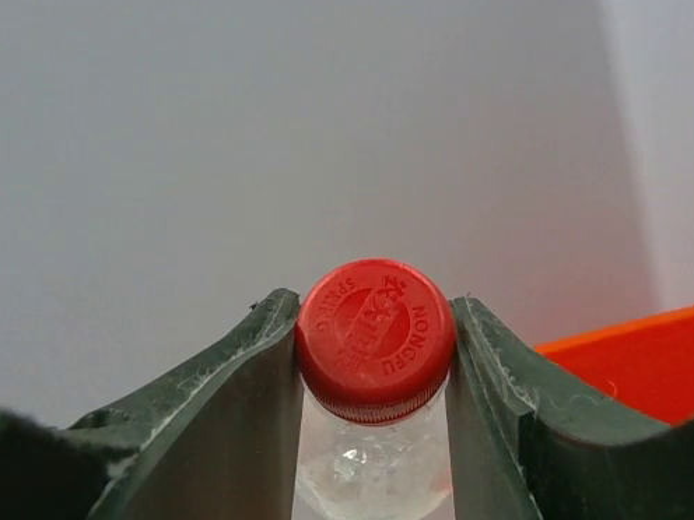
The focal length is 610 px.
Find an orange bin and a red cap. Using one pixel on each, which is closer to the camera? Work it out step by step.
Orange bin: pixel (689, 358), depth ≈ 59.6 cm
Red cap: pixel (375, 326), depth ≈ 11.6 cm
Comparison: 11.6 < 59.6
Closer to the camera: red cap
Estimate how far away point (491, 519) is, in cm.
8.5
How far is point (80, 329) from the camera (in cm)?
63.9
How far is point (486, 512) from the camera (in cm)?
9.0
